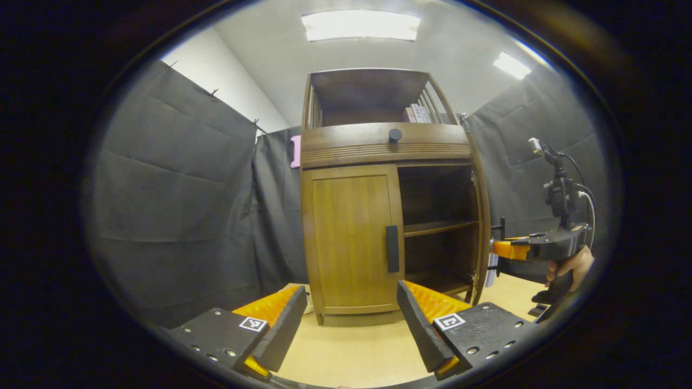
- pixel x=386, y=283 distance to camera: 12.5 inches.
- range to pixel x=315, y=296: 12.5 inches.
- camera-to-pixel x=334, y=282 distance: 12.7 inches.
- distance from camera to pixel x=366, y=304: 12.3 inches.
- pixel x=328, y=274 depth: 12.8 inches.
